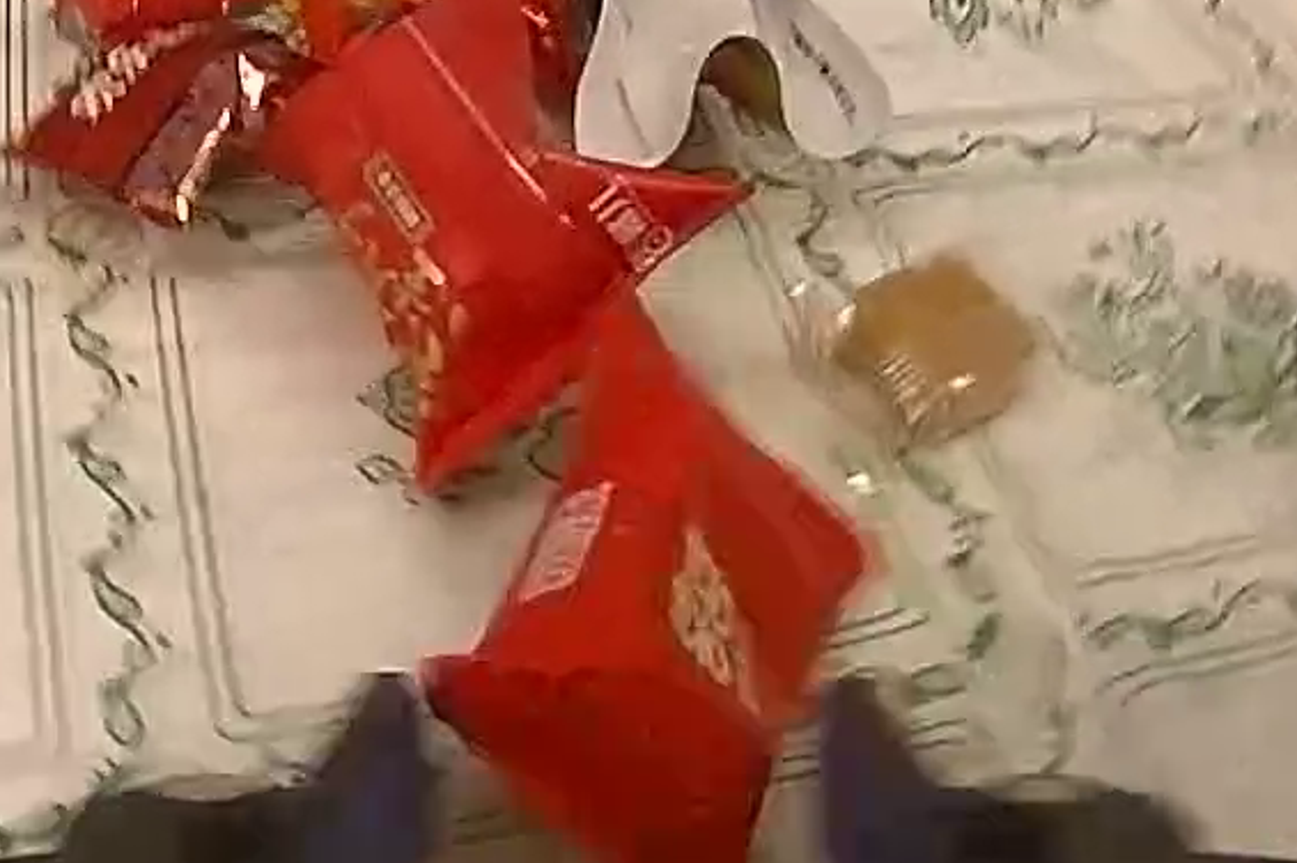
Q: If a torch held at the camera lights two identical objects, which ends up lit more strongly, the red snack packet at pixel (664, 662) or the wrapped candy at pixel (933, 352)?
A: the red snack packet
Q: Were this image turned on its side counterclockwise, would the wrapped candy at pixel (933, 352) be shown above or below the red snack packet at pixel (664, 662)?
A: above
Q: To shove the wrapped candy at pixel (933, 352) toward the middle of the image, which side of it do you press on, left or right?
A: right
Q: Would a camera move just long enough to touch the red snack packet at pixel (664, 662) be too short to touch the wrapped candy at pixel (933, 352)?
A: yes
Q: If your eyes travel down the frame, which of the red snack packet at pixel (664, 662) or the wrapped candy at pixel (933, 352) is the final one they meet?
A: the red snack packet
